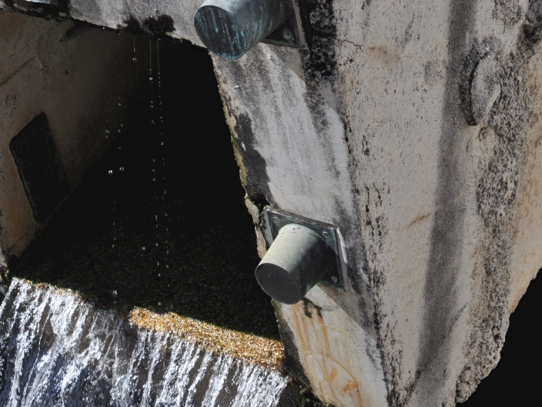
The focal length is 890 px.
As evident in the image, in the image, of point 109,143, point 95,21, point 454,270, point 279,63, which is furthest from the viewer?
point 109,143

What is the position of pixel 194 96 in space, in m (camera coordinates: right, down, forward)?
(-0.39, -0.54, 4.46)

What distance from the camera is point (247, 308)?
3262 mm

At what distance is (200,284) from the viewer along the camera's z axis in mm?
3384

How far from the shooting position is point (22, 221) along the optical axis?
3.54 metres

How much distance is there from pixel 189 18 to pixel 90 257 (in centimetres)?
165

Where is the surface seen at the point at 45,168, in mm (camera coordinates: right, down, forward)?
(-924, -144, 3608)

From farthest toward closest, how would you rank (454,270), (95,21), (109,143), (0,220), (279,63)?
(109,143) > (0,220) > (454,270) > (95,21) > (279,63)

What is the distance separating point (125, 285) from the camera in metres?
3.39

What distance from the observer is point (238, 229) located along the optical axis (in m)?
3.63

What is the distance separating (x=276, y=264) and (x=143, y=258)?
135cm

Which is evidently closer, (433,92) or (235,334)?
(433,92)

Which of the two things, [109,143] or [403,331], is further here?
[109,143]

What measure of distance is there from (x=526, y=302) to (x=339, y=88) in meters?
3.26

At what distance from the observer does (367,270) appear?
2.36 meters

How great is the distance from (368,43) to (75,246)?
6.57 feet

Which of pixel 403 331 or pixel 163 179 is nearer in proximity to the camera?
pixel 403 331

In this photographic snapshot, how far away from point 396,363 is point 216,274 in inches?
37.3

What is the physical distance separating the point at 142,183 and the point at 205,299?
2.62 feet

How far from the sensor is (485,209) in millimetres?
2921

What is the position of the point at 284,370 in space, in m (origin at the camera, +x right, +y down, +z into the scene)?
(0.04, 0.56, 3.00)

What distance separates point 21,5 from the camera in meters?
2.53

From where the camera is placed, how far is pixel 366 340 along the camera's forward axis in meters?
2.60
